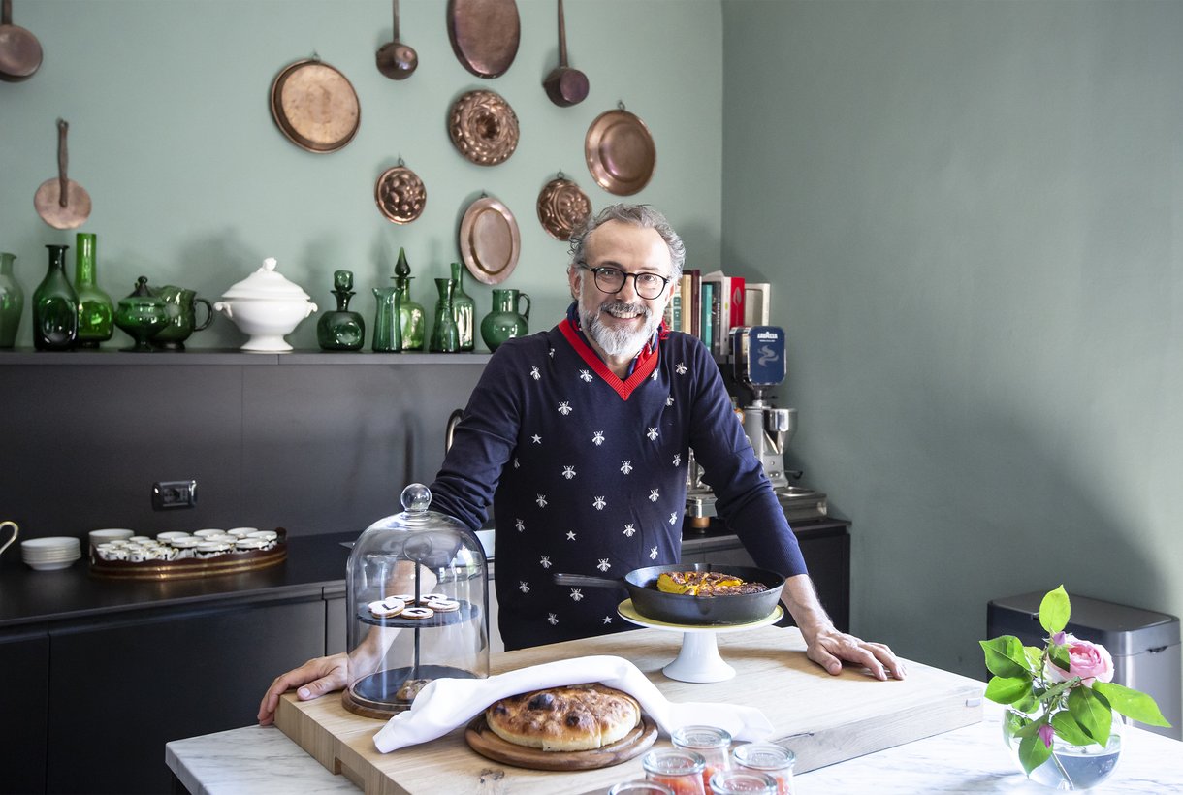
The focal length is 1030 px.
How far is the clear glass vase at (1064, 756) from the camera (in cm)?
124.5
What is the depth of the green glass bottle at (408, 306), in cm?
320.3
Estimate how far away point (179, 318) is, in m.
2.809
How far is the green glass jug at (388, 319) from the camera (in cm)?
312.9
